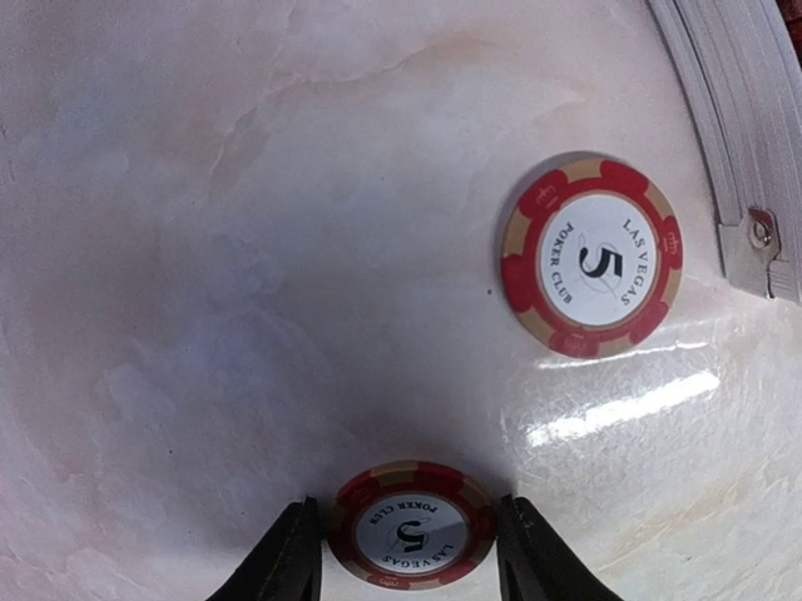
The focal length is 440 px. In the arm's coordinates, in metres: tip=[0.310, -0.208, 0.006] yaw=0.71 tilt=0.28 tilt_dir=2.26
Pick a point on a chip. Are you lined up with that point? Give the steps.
Chip: at (414, 522)
Where the gripper would land: (407, 520)
Offset right in the image: about 0.002 m
Offset up in the image: about 0.001 m
Image right, in the arm's axes = (cos(yaw), sin(yaw)) = (cos(0.71), sin(0.71)) = (0.758, 0.652)
Image up, in the arm's axes = (-sin(yaw), cos(yaw)) = (-0.652, 0.758)
Move = offset right * image right + offset up * image up = 0.002 * (0.758, 0.652) + 0.001 * (-0.652, 0.758) = (0.001, 0.002) m
Target = tip + move = (0.310, -0.208) + (0.001, 0.002) = (0.311, -0.206) m
Length of the move = sqrt(0.001^2 + 0.002^2) = 0.002 m
Lined up (within 0.02 m)? 0.002 < 0.02, so yes
